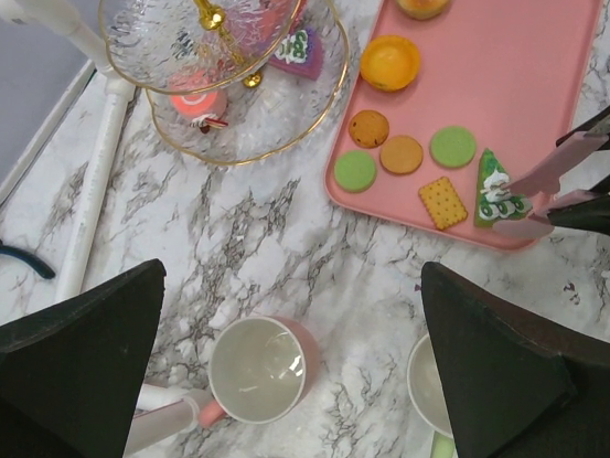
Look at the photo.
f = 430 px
If someone said the mugs near column 260, row 369 is to the right of the green cake near column 492, row 192 in this photo, would they be right?
no
Would pushing the green cake near column 492, row 192 to the left, as seen from the camera, move it toward the mugs near column 260, row 369?
yes
